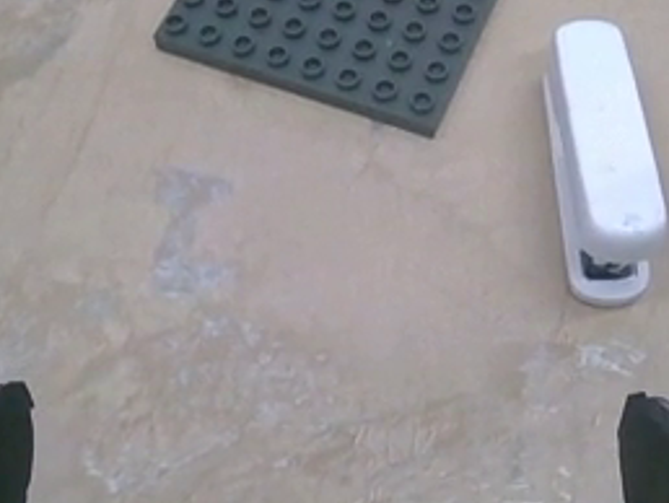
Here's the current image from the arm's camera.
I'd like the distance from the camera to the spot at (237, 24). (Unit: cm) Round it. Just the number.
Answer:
43
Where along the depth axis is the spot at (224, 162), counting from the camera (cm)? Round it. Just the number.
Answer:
41
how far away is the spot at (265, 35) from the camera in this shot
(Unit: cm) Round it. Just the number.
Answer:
43
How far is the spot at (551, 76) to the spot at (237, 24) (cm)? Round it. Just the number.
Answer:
14
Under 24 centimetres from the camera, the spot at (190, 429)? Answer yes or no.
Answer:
no
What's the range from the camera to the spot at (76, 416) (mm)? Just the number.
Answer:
367
